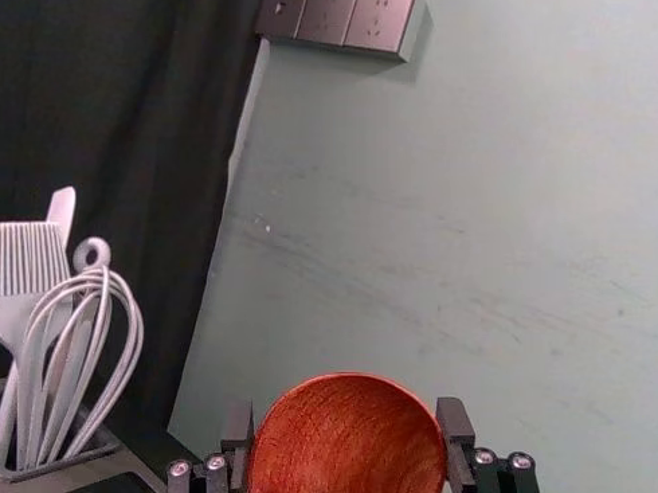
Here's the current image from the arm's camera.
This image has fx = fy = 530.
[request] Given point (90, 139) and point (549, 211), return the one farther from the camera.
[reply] point (90, 139)
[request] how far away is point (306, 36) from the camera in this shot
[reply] approx. 768 mm
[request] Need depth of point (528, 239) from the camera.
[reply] approx. 646 mm
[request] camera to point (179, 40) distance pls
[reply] approx. 785 mm
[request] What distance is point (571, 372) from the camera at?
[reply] approx. 621 mm
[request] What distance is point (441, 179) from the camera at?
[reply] approx. 703 mm
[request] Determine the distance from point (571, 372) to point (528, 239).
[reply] approx. 160 mm
